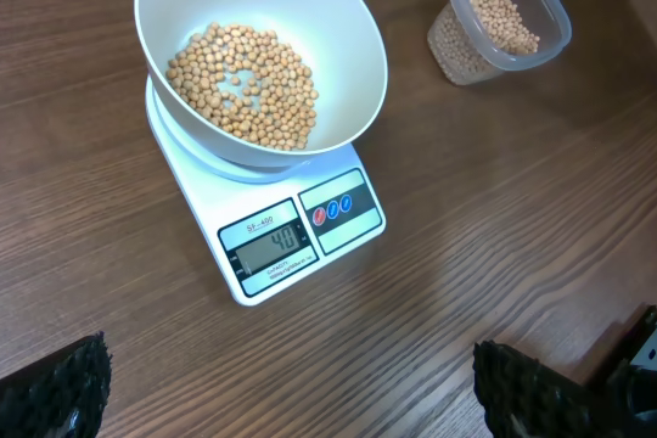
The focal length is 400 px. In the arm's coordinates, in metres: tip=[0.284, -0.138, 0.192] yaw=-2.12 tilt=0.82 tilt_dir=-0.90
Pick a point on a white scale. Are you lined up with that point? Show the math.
White scale: pixel (290, 237)
Spot straight below the gripper: (199, 346)
Gap right in the picture ≈ 0.060 m
Gap up in the picture ≈ 0.081 m
Picture right, in the arm's axes = (cos(yaw), sin(yaw)) = (cos(-2.12), sin(-2.12)) = (-0.522, -0.853)
Picture up, in the arm's axes = (-sin(yaw), cos(yaw)) = (0.853, -0.522)
Move = gap right * picture right + gap up * picture up = 0.060 * (-0.522, -0.853) + 0.081 * (0.853, -0.522) = (0.038, -0.093) m
New position = tip + move = (0.284, -0.138) + (0.038, -0.093) = (0.322, -0.231) m
Length of the move = sqrt(0.038^2 + (-0.093)^2) = 0.100 m
Lined up (within 0.02 m)? 0.100 >= 0.02, so no
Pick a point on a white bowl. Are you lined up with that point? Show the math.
White bowl: pixel (264, 73)
Spot straight below the gripper: (199, 346)
Gap right in the picture ≈ 0.028 m
Gap up in the picture ≈ 0.202 m
Picture right, in the arm's axes = (cos(yaw), sin(yaw)) = (cos(-2.12), sin(-2.12)) = (-0.522, -0.853)
Picture up, in the arm's axes = (-sin(yaw), cos(yaw)) = (0.853, -0.522)
Move = gap right * picture right + gap up * picture up = 0.028 * (-0.522, -0.853) + 0.202 * (0.853, -0.522) = (0.158, -0.129) m
New position = tip + move = (0.284, -0.138) + (0.158, -0.129) = (0.442, -0.267) m
Length of the move = sqrt(0.158^2 + (-0.129)^2) = 0.204 m
Lined up (within 0.02 m)? 0.204 >= 0.02, so no
